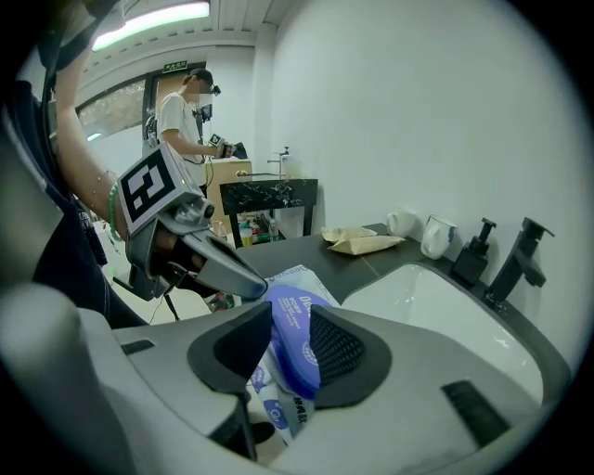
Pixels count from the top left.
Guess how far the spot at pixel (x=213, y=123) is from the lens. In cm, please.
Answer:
129.7
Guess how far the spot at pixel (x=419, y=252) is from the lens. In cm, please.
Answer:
29.6
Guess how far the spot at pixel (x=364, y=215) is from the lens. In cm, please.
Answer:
52.2
